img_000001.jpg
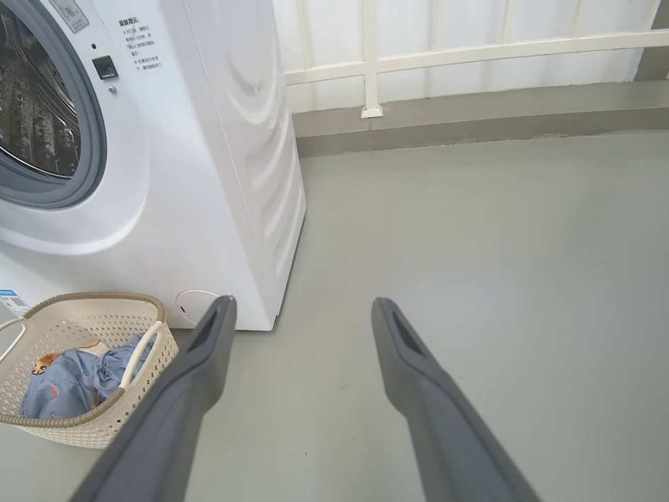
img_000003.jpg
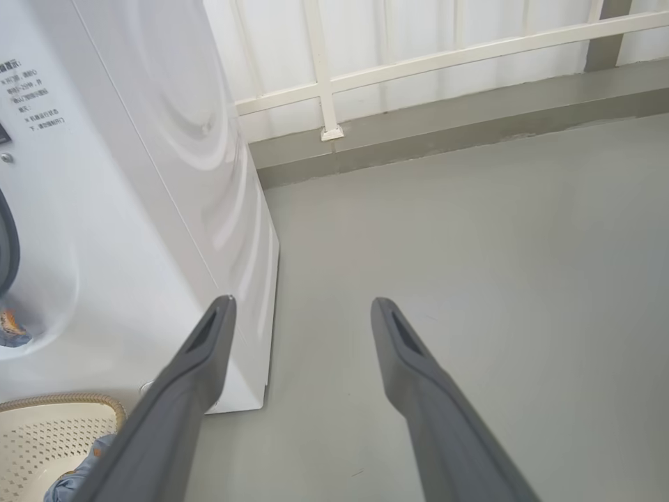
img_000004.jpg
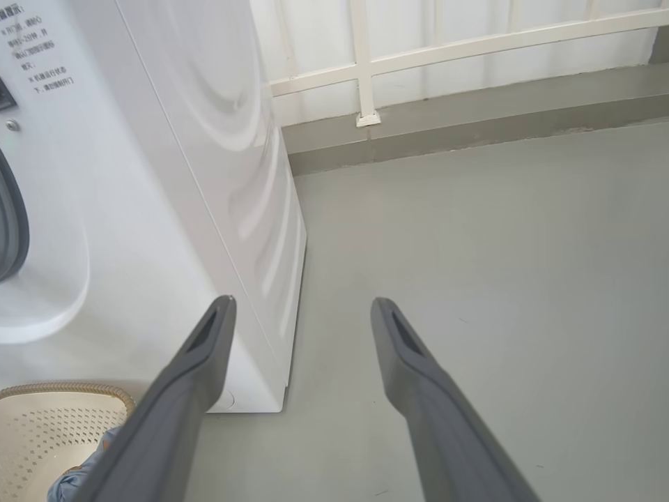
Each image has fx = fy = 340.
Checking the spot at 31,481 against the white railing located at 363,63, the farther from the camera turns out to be the white railing located at 363,63.
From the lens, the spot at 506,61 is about 41.9 inches away.
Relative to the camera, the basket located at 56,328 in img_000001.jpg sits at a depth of 22.2 inches.
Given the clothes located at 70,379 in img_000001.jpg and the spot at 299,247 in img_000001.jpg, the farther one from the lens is the spot at 299,247 in img_000001.jpg.
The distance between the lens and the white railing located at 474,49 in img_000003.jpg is 39.2 inches.
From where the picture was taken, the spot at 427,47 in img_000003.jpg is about 40.4 inches away.
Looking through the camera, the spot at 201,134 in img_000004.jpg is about 12.1 inches away.
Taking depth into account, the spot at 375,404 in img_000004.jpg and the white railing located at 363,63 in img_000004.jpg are 34.0 inches apart.
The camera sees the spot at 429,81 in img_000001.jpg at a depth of 48.1 inches.
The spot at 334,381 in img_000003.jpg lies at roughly 21.1 inches from the camera.
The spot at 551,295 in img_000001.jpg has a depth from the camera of 24.7 inches.
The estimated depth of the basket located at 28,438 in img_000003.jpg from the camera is 17.9 inches.
